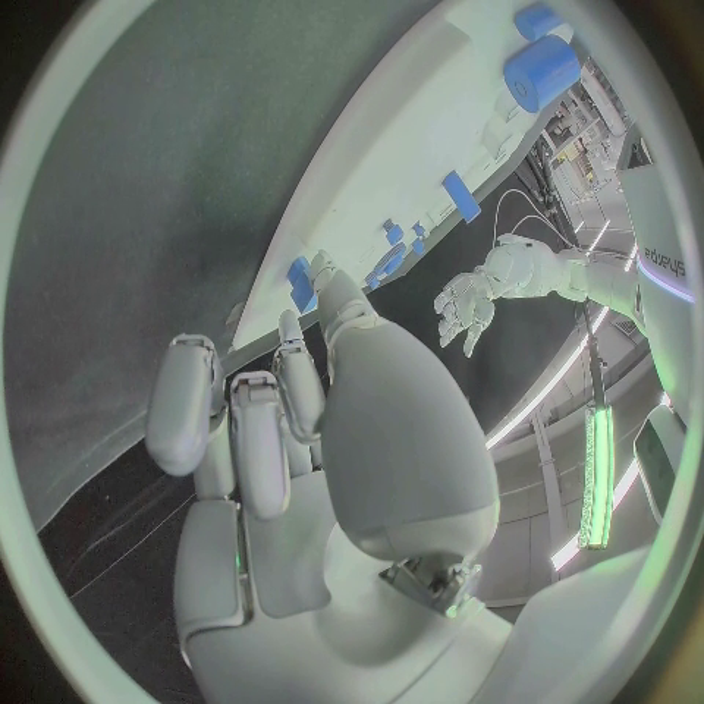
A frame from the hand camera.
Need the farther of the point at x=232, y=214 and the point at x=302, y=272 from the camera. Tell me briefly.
the point at x=302, y=272
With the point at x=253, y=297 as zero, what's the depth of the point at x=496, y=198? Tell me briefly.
17.1 inches behind.
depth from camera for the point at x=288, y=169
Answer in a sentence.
That's 2.7 inches.
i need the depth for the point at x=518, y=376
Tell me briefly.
Close to 38.8 inches.
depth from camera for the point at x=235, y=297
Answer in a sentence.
The depth is 4.6 inches.
